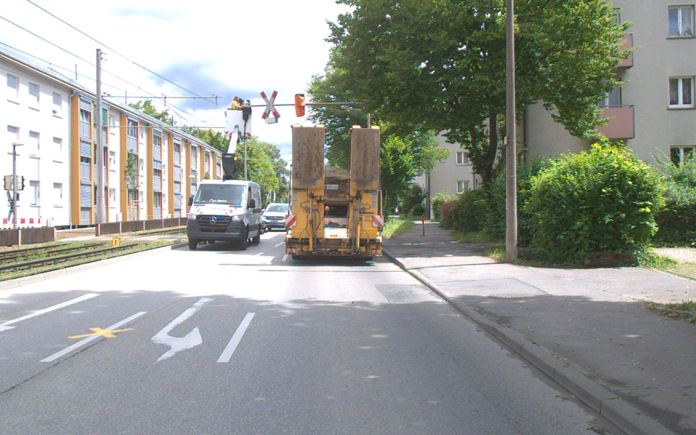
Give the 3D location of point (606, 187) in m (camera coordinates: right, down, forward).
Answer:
(5.95, -0.65, 15.49)

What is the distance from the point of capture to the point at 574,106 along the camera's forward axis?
21153mm

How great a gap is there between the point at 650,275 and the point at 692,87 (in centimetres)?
1595

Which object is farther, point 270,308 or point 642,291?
point 642,291

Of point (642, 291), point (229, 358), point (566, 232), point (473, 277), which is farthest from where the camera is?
point (566, 232)

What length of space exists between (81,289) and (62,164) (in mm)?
32364

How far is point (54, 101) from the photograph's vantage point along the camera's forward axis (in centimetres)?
4025

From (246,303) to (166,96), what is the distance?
1206 inches

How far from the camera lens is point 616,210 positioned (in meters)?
15.5

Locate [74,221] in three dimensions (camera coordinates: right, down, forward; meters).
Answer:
(-17.50, 0.24, 42.64)

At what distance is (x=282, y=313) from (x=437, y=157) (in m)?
48.8

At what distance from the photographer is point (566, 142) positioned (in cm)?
2660

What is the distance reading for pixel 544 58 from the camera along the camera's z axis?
22092 millimetres

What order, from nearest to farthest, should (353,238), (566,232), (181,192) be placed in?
1. (566,232)
2. (353,238)
3. (181,192)

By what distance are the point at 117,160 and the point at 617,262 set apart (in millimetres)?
42968

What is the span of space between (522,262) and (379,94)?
1168cm

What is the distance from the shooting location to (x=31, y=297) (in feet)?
35.8

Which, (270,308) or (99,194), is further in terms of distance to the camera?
(99,194)

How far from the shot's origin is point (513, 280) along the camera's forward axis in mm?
13026

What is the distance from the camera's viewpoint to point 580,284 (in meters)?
12.0

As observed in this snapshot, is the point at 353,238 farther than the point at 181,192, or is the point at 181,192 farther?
the point at 181,192

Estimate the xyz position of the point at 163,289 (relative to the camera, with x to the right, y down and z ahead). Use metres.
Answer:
(-3.35, 1.25, 12.13)

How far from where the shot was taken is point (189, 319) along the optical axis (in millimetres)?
9176
